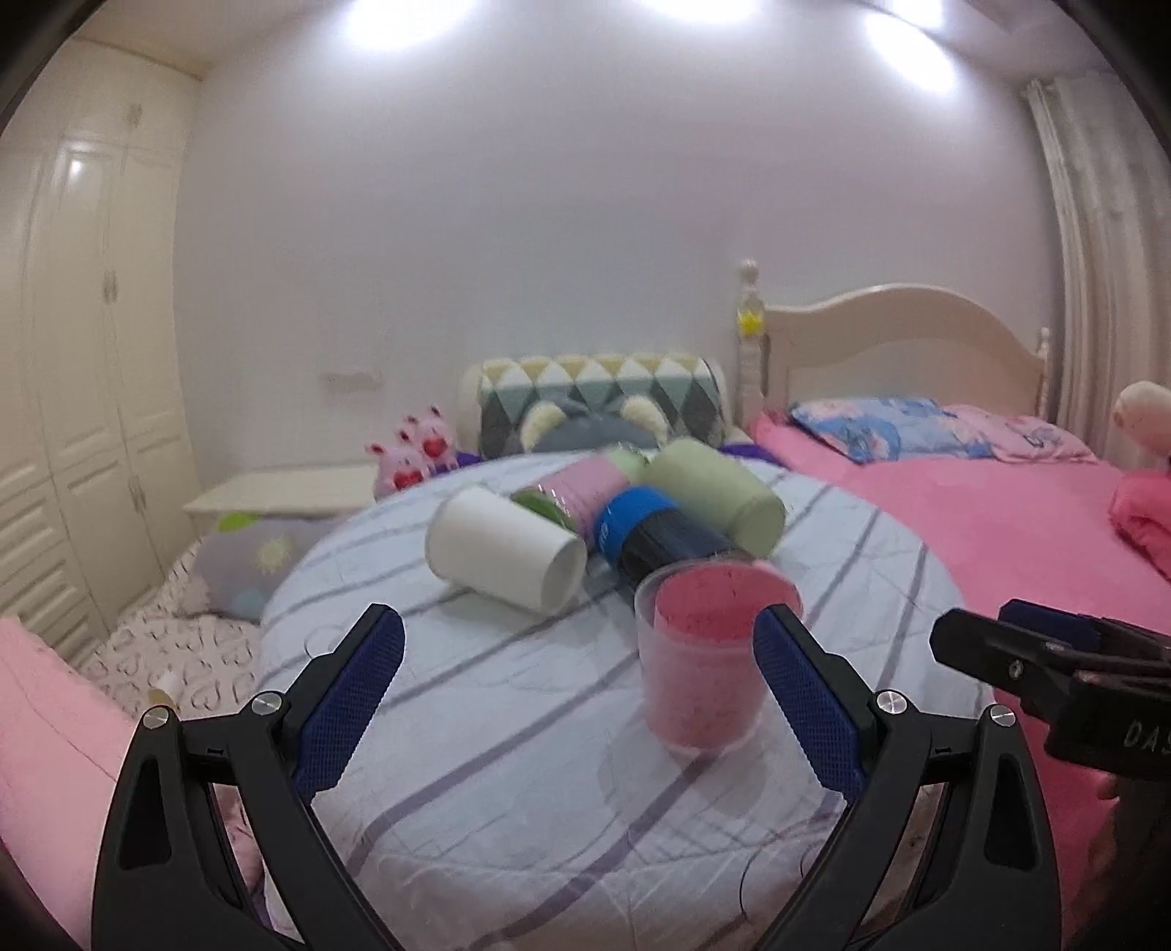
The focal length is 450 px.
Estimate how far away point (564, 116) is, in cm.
106.8
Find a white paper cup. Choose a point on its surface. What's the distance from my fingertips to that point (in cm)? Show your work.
Where the fingertips would meet: pixel (574, 598), depth ≈ 13.1 cm
White paper cup: pixel (485, 543), depth ≈ 26.7 cm
Ahead = object depth − fingertip depth = 26.7 − 13.1 = 13.6 cm
Right of the fingertips ≈ -5.4 cm
Down from the fingertips ≈ 0.3 cm
Straight-line distance = √(ahead² + right² + down²) = √(13.6² + (-5.4)² + 0.3²) = 14.6 cm
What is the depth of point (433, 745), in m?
0.172
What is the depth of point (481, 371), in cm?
126.8
